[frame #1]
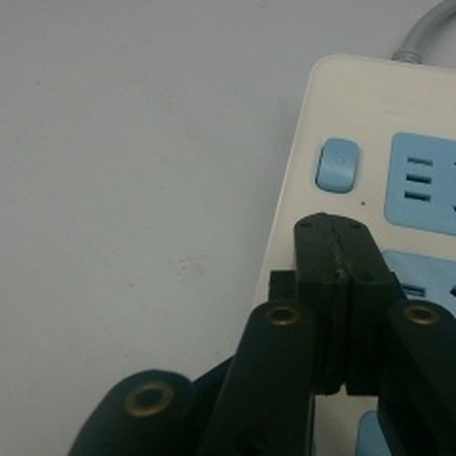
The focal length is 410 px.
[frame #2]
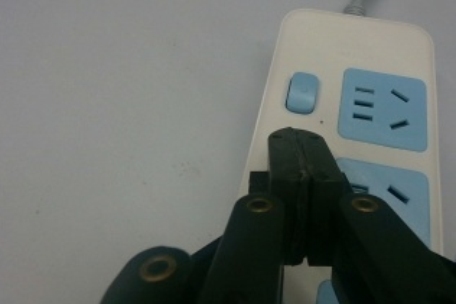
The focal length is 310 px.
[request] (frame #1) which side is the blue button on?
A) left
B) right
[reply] B
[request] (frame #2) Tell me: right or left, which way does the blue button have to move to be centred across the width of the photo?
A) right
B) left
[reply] B
